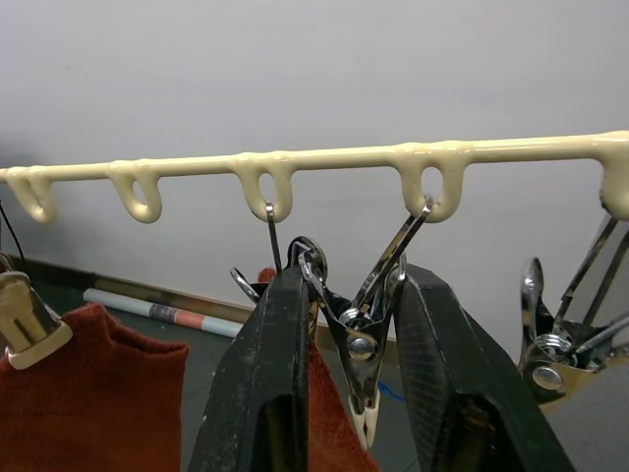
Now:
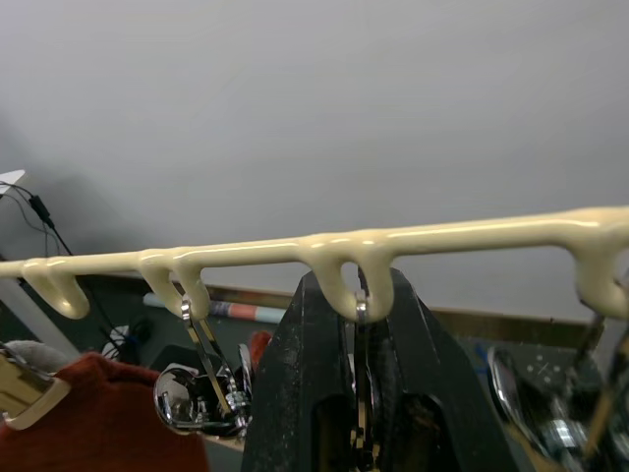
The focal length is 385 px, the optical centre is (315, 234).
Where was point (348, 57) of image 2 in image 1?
[334, 86]
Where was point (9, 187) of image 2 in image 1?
out of view
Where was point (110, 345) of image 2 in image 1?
hidden
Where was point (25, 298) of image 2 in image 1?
out of view
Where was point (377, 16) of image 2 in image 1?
[366, 54]
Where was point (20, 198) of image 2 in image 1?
out of view
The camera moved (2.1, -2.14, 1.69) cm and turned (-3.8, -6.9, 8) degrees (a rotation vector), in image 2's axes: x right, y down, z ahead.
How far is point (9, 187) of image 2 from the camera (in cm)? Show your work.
In image 1: out of view, so can't triangulate
Depth ≈ 88.2 cm
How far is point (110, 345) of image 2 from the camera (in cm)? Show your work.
In image 1: hidden, so can't triangulate
Depth ≈ 113.9 cm
